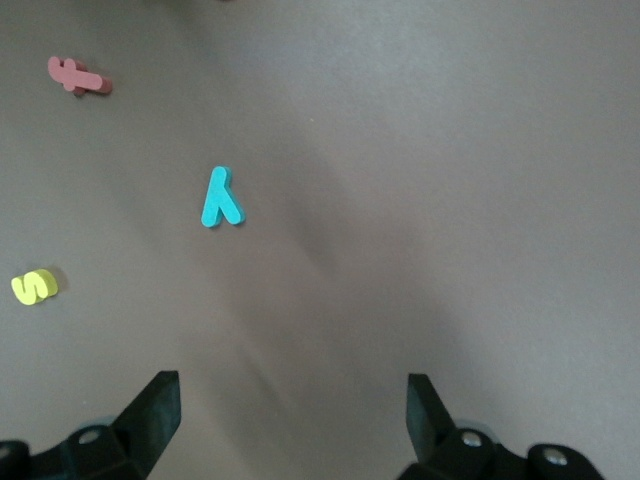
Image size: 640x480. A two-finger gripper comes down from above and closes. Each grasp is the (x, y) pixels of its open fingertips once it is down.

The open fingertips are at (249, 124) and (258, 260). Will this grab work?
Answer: No

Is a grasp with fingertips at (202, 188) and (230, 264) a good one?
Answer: No

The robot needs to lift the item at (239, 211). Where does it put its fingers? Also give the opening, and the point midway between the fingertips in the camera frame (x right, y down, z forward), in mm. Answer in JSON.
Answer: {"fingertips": [[184, 202], [258, 189]], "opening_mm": 46, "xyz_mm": [-58, -26, 223]}

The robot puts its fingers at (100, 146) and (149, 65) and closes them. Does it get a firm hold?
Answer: No

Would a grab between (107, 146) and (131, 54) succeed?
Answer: No

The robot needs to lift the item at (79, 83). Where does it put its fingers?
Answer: [[65, 124], [102, 34]]

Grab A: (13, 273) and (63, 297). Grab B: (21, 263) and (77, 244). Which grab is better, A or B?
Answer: A

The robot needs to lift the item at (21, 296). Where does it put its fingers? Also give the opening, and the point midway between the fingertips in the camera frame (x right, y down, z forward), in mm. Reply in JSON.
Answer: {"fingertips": [[11, 294], [66, 277]], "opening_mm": 45, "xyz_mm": [-186, 29, 251]}

